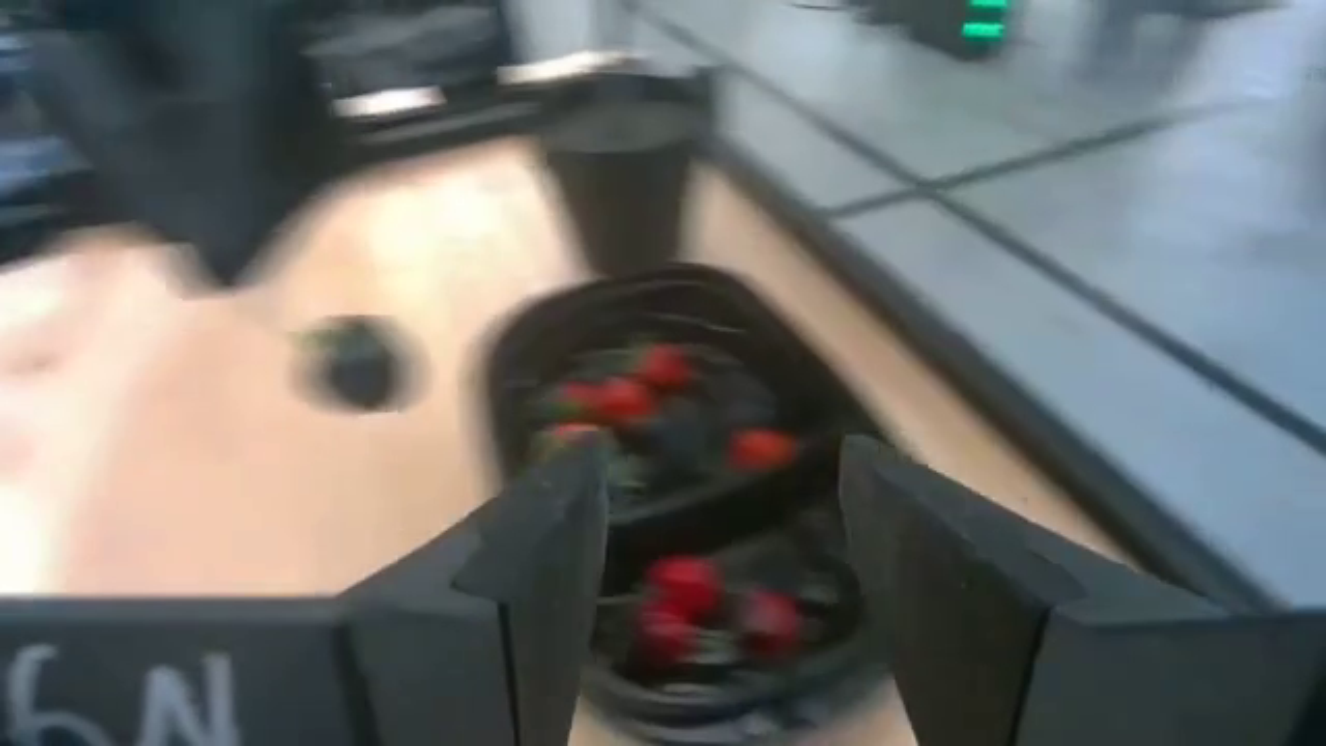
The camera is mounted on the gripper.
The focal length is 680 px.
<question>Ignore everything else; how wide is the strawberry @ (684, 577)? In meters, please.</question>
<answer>0.03</answer>
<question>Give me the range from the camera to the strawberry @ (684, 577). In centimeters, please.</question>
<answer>26</answer>
